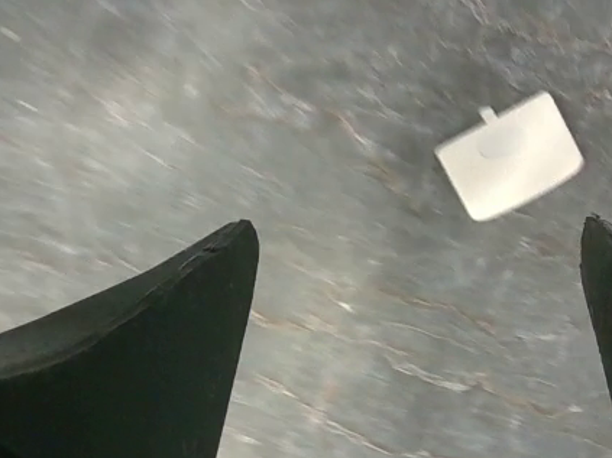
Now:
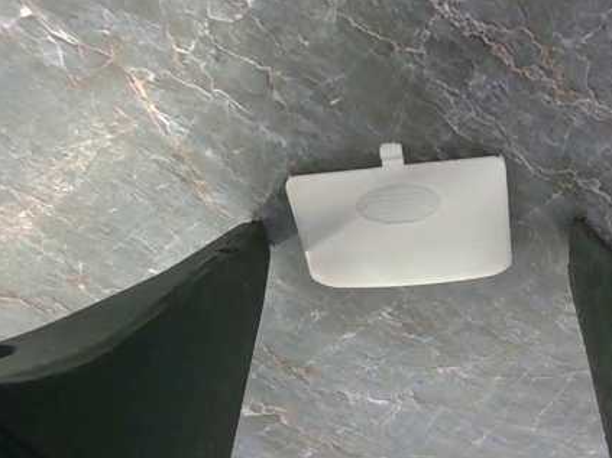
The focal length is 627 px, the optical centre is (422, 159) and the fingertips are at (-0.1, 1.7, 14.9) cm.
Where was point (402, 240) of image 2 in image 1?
[511, 166]
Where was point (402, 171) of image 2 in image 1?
[497, 122]
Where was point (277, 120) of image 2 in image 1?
[421, 118]
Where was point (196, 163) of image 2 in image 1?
[384, 165]
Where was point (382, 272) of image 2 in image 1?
[508, 194]
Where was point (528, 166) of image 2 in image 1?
[565, 96]
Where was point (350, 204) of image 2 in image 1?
[474, 153]
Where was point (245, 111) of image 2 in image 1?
[404, 119]
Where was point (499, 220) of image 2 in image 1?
[564, 135]
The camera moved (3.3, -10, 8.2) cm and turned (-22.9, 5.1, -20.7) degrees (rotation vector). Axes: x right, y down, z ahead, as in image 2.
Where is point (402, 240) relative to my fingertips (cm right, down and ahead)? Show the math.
Match in image 1: (511, 166)
Lens distortion: small
Corrected for the turn = (511, 166) rotated by (22.9, -5.1, 20.7) degrees = (498, -67)
Disparity in y = -67 - 240 = -307 px
Pixels from centre = -67 - 159 = -226 px
Depth = (focal length × move down - pixels from centre × move ahead) / disparity = (627 × (-10) - (-226) × 8.2) / (-307) = (-6270 - (-1853.2)) / (-307) = -4416.8 / (-307) = 14.4 cm
Right of the camera = (x - centre x) × depth / focal length = (402 - 422) × 14.4 / 627 = -0.5 cm
Down from the camera = (y - centre y) × depth / focal length = (240 - 159) × 14.4 / 627 = 1.9 cm
From the fingertips = (right, down, depth) - fingertips = (-0.5, 1.9, 14.4) - (-0.1, 1.7, 14.9) = (-0.4, 0.2, -0.5) cm
Between the fingers? yes
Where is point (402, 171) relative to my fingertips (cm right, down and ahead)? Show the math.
Match in image 1: (497, 122)
Lens distortion: small
Corrected for the turn = (497, 122) rotated by (22.9, -5.1, 20.7) degrees = (503, -120)
Disparity in y = -120 - 171 = -291 px
Pixels from centre = -120 - 159 = -279 px
Depth = (focal length × move down - pixels from centre × move ahead) / disparity = (627 × (-10) - (-279) × 8.2) / (-291) = (-6270 - (-2287.8)) / (-291) = -3982.2 / (-291) = 13.7 cm
Right of the camera = (x - centre x) × depth / focal length = (402 - 422) × 13.7 / 627 = -0.4 cm
Down from the camera = (y - centre y) × depth / focal length = (171 - 159) × 13.7 / 627 = 0.3 cm
From the fingertips = (right, down, depth) - fingertips = (-0.4, 0.3, 13.7) - (-0.1, 1.7, 14.9) = (-0.3, -1.4, -1.2) cm
Between the fingers? no
